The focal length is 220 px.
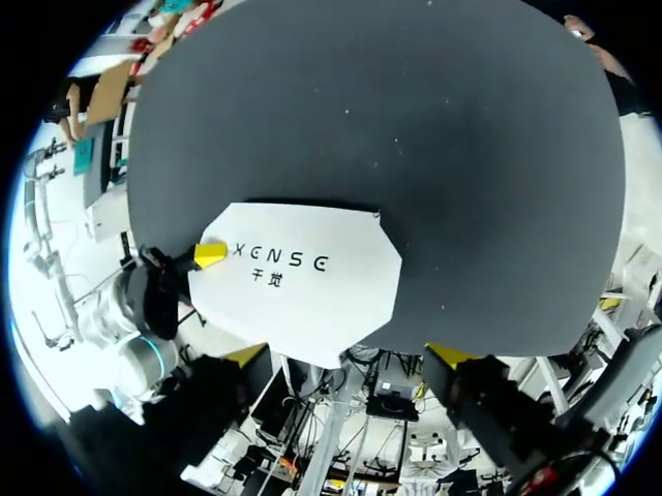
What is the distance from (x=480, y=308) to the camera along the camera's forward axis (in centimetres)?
26.1

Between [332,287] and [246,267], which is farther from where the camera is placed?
[246,267]

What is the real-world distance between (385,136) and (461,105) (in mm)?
106

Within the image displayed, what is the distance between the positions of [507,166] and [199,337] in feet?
8.99

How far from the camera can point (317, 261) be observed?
0.22m

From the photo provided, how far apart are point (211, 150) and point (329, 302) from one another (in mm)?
315

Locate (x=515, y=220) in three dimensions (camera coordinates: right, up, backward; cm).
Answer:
(21.2, 5.6, -20.7)

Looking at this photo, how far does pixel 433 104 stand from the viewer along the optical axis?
7.27 inches

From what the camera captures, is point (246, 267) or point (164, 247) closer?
point (246, 267)

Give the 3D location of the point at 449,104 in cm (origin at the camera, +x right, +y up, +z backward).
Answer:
(12.0, 18.7, -17.9)

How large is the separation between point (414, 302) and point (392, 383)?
0.88 m

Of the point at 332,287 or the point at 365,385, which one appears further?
the point at 365,385

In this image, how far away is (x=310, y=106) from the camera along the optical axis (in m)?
0.22

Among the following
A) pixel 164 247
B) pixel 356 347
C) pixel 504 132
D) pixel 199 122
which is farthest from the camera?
pixel 356 347

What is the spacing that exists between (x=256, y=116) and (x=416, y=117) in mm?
217

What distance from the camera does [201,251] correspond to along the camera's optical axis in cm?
22.7

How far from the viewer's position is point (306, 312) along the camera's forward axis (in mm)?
198

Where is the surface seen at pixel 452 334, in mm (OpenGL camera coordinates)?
(160, -104, -287)

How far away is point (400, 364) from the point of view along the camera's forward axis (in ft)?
3.48

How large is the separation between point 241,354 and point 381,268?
15.5 centimetres

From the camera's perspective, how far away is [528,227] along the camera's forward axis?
20.4 centimetres

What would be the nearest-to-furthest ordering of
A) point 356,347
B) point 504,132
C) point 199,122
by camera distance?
point 504,132 < point 199,122 < point 356,347

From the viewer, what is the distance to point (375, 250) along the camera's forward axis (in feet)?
0.71
